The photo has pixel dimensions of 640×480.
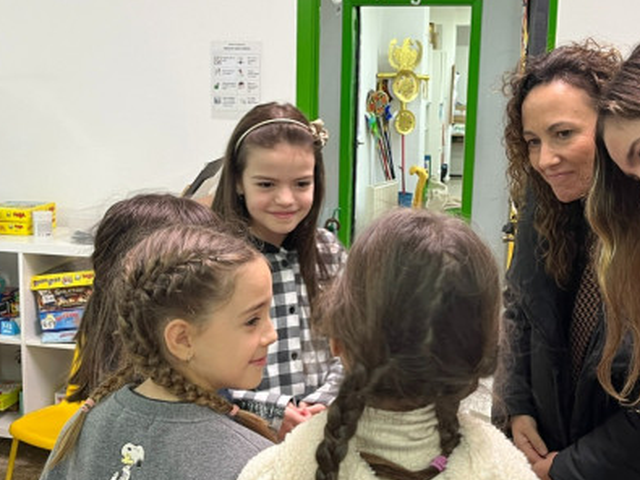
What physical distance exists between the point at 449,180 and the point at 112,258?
592 centimetres

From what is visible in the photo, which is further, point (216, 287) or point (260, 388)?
point (260, 388)

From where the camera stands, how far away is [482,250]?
953mm

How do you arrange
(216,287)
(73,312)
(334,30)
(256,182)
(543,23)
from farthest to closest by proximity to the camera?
(334,30) > (73,312) > (543,23) > (256,182) > (216,287)

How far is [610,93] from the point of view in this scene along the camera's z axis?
3.89 ft

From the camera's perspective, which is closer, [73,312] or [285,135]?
[285,135]

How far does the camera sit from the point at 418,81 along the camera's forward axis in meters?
6.01

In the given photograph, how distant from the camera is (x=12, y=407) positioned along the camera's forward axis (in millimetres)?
3811

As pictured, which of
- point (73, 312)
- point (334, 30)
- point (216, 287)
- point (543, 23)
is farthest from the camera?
point (334, 30)

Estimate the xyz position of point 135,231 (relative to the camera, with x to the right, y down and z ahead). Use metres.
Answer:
(-0.33, -0.02, 1.52)

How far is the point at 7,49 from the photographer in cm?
389

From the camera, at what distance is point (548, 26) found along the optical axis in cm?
336

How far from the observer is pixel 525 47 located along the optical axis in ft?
10.4

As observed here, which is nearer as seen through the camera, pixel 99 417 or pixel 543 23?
pixel 99 417

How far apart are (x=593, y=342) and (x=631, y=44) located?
7.17 feet

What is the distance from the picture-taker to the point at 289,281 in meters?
1.78

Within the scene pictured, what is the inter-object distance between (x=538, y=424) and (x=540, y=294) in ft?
0.83

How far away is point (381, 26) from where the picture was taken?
602 centimetres

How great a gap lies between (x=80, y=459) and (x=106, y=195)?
280 cm

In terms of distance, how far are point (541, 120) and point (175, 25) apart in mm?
2501

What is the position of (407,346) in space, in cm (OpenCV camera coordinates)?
(9, 11, 92)

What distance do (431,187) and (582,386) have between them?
5.31 meters

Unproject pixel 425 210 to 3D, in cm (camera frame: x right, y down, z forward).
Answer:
(12, -3, 98)
